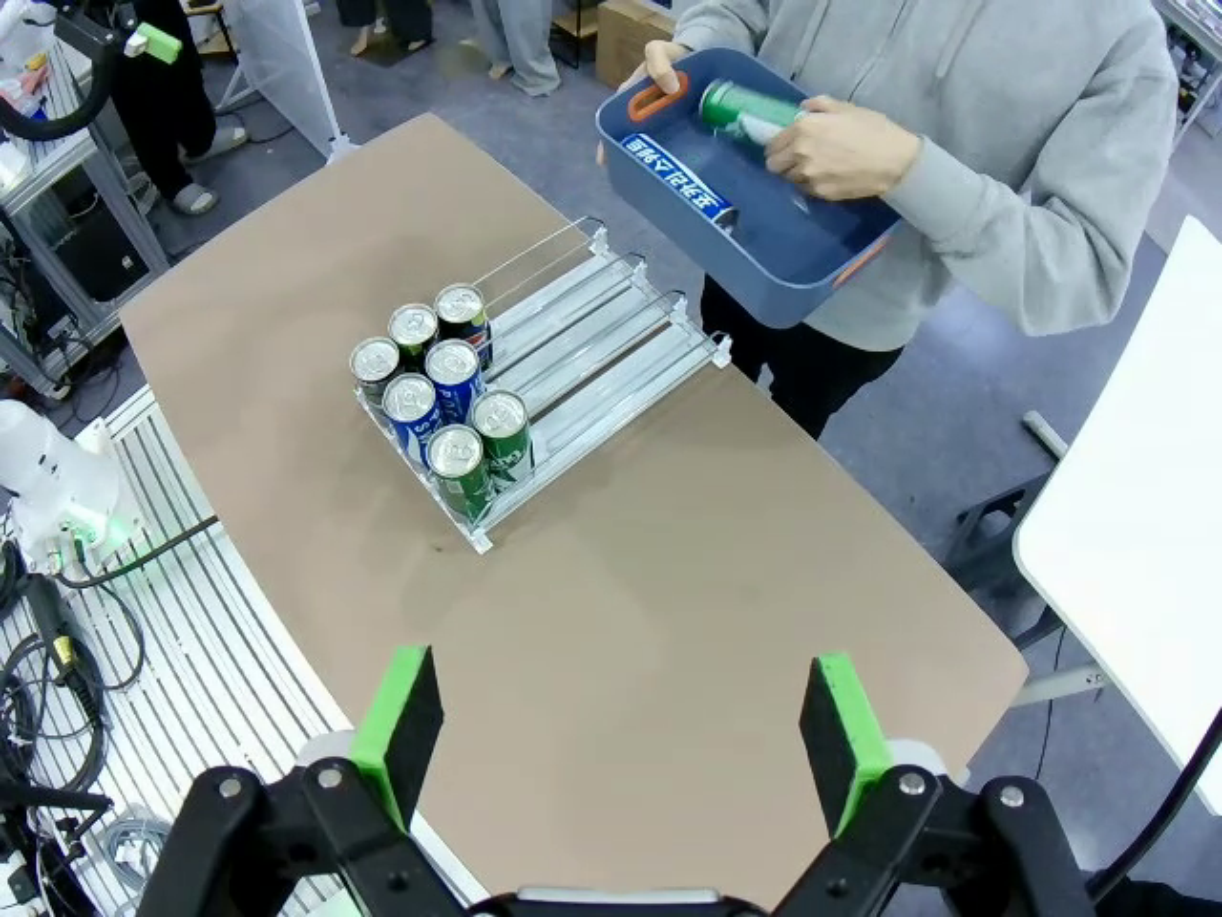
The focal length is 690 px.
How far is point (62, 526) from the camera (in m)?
0.747
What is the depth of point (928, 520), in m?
1.733
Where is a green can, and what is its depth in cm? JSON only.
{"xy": [753, 115], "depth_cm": 60.1}
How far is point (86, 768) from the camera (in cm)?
67.5
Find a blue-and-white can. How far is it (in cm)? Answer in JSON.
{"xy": [451, 363], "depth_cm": 64.0}
